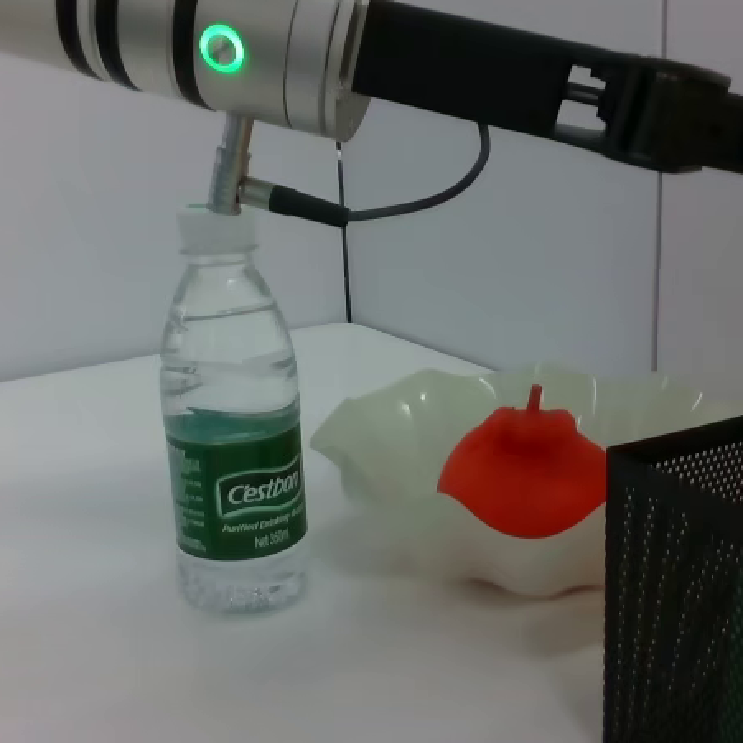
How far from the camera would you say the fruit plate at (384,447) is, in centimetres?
53.9 cm
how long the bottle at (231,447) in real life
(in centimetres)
17.1 cm
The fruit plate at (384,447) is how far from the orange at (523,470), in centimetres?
11.0 cm
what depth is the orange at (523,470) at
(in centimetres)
44.6 cm
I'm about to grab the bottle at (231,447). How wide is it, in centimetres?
5.8 cm
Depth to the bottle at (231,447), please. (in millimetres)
414 mm
